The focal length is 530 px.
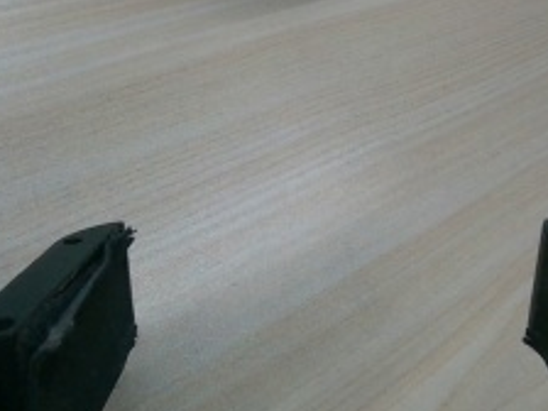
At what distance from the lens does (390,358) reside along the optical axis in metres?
0.134

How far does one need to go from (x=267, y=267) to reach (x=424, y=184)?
2.35 inches

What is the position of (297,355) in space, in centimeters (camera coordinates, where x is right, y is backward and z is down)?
(0.6, -12.8, 3.6)

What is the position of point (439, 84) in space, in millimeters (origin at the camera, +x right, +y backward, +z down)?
(59, -187, -43)

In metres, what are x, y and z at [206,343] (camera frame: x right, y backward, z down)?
(-0.016, -0.124, 0.032)

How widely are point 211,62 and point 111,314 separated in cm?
9.8

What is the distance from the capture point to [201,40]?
0.548 ft

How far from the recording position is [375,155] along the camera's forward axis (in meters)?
0.164

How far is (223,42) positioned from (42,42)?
0.053m

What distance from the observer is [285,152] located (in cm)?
15.5

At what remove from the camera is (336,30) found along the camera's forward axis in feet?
0.610

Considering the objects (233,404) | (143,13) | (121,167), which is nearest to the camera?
(233,404)

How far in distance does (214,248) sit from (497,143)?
108 millimetres

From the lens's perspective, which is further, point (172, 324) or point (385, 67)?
point (385, 67)

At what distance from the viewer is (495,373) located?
0.458ft

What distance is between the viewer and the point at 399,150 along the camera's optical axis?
16.7 centimetres

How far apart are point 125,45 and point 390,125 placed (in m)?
0.085

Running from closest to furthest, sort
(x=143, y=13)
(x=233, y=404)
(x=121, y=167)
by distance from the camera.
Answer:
(x=233, y=404)
(x=121, y=167)
(x=143, y=13)

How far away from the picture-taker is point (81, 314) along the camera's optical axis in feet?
0.249

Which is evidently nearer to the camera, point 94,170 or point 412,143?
point 94,170

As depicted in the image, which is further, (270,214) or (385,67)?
(385,67)

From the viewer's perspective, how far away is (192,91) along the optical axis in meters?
0.157

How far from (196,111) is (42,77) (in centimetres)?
4.2
